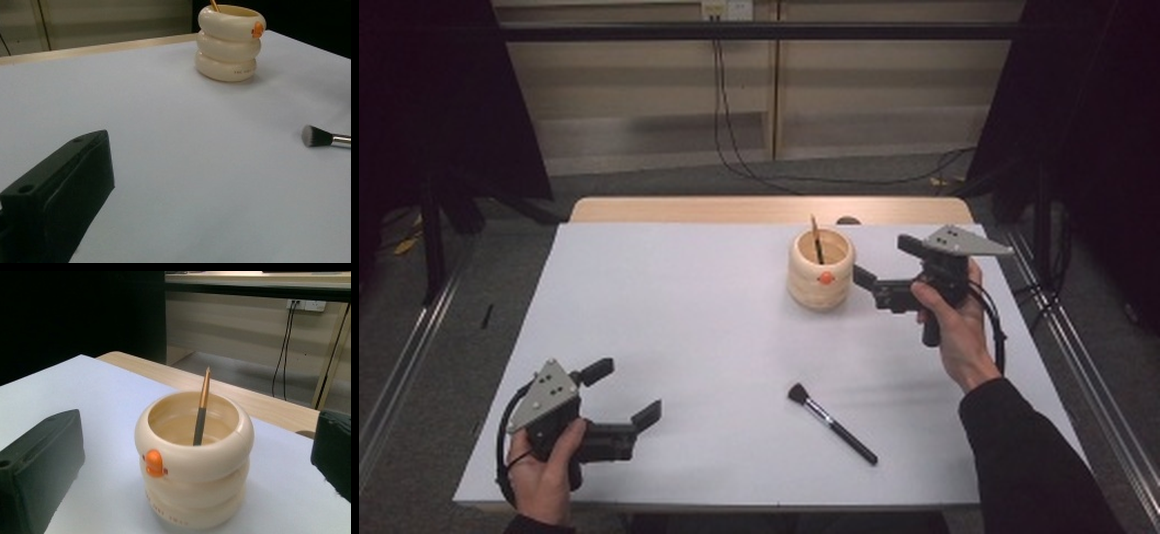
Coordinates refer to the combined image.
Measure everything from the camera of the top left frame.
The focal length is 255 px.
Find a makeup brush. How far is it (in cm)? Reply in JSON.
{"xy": [324, 138], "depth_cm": 28.0}
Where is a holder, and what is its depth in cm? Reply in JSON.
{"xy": [229, 41], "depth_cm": 36.1}
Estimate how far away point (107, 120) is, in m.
0.281
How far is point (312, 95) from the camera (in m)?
0.398
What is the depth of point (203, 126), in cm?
29.4
